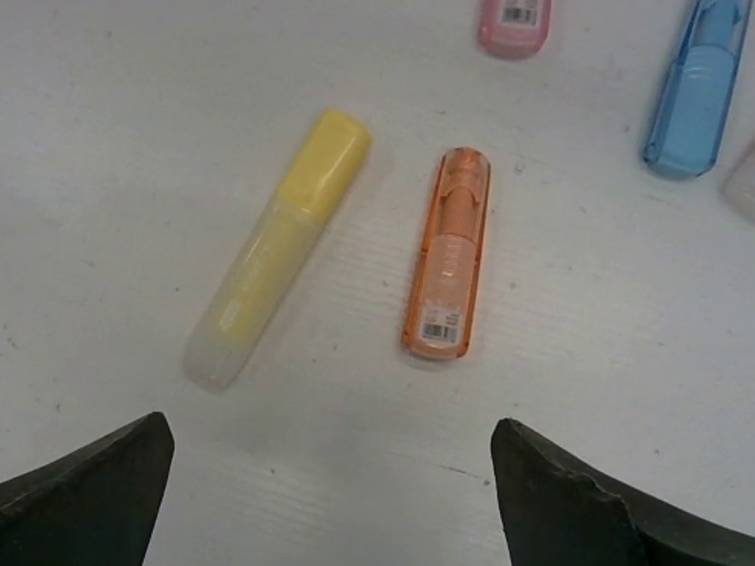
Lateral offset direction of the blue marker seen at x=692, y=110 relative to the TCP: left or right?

My answer: right.

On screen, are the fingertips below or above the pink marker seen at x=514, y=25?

In the image, the fingertips are below the pink marker seen at x=514, y=25.

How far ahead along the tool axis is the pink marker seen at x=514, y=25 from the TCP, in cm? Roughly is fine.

17 centimeters in the pointing direction.

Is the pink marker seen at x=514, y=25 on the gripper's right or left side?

For the pink marker seen at x=514, y=25, it's right.

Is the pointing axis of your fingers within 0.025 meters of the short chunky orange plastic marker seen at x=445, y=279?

nope

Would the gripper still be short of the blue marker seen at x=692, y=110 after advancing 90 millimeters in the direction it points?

yep

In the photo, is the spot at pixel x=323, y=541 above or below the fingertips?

The spot at pixel x=323, y=541 appears below the fingertips in the photo.

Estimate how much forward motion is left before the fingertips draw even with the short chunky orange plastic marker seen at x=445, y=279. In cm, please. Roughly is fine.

Roughly 10 centimeters ahead of the tips.

